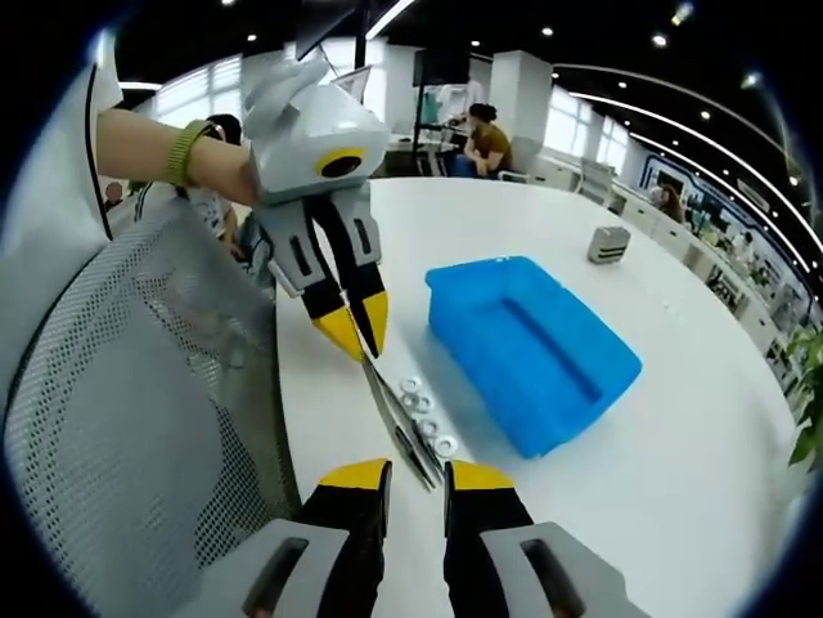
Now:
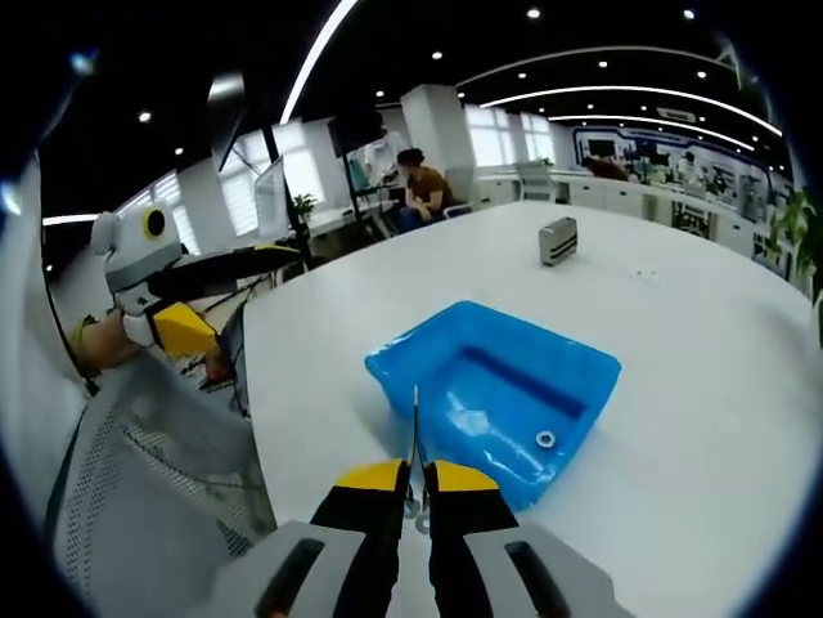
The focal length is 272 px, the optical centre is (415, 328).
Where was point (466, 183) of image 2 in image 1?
[528, 156]
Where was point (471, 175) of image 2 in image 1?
[536, 151]
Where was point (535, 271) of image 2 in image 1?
[580, 262]
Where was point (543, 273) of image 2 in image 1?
[586, 267]
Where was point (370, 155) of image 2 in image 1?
[446, 95]
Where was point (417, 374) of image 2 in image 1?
[463, 303]
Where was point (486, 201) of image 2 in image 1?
[541, 180]
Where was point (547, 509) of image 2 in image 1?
[551, 464]
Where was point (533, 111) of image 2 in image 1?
[618, 120]
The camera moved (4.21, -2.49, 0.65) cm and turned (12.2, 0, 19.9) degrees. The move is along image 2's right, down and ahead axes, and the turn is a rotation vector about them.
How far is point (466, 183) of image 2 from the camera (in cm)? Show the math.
Same point in image 1: (528, 156)
Lens distortion: too large to triangulate
Depth: about 199.2 cm
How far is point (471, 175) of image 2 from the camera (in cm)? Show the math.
Same point in image 1: (536, 151)
Lens distortion: too large to triangulate
Depth: about 195.1 cm
